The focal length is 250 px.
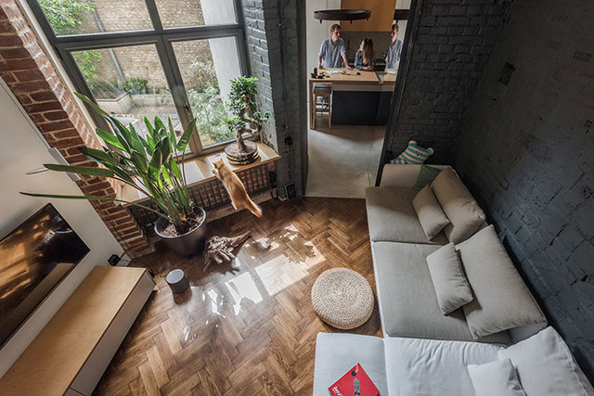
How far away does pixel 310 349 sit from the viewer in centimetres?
205

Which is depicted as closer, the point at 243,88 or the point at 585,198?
the point at 585,198

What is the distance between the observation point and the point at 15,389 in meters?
1.60

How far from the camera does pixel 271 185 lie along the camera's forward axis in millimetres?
3508

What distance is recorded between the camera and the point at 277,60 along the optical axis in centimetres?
253

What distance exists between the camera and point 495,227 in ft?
7.54

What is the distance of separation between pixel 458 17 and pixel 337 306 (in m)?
2.79

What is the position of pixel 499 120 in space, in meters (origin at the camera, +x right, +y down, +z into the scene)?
(1.84, -0.71, 2.27)

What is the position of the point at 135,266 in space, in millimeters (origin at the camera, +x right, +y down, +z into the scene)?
(-1774, 757, 2754)

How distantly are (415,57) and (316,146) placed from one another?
239cm

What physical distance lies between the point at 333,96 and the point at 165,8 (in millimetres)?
3327

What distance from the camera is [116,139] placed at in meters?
2.02

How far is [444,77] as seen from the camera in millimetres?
2549

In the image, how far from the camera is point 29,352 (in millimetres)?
1764

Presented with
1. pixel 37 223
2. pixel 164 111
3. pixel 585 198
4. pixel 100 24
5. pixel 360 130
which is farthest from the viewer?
pixel 360 130

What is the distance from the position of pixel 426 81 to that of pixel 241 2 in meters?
2.10

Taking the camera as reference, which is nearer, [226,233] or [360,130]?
[226,233]

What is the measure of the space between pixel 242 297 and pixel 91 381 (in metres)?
1.20

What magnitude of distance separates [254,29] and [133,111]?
1.57 meters

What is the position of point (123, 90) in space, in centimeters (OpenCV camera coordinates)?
(-180, -112, 260)

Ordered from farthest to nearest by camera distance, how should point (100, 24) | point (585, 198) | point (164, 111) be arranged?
point (164, 111) > point (100, 24) > point (585, 198)

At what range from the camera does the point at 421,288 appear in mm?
1974

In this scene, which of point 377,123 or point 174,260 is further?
point 377,123
